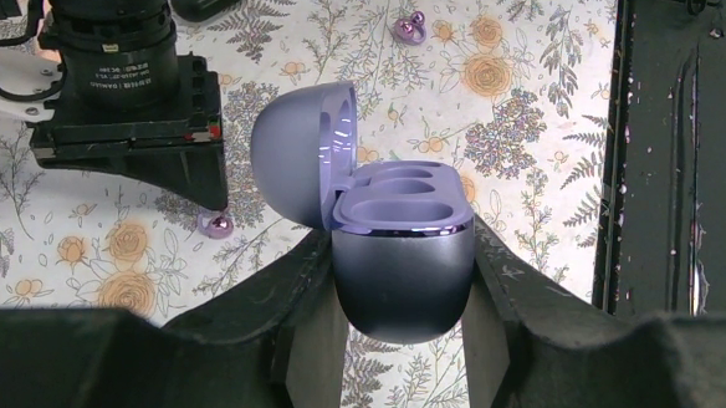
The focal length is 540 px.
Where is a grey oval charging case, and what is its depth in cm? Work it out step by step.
Position in the image: (393, 209)
Endpoints: (295, 91), (455, 322)
Size in pixels = sqrt((455 - 295)^2 + (322 - 91)^2) = 281 px
Actual size: about 5.8 cm
Distance from the camera = focal length * actual size / size in pixels = 540 * 5.8 / 281 = 11.1 cm
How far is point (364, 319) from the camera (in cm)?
9.9
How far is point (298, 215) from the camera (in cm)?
11.5
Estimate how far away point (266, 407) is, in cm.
6.2
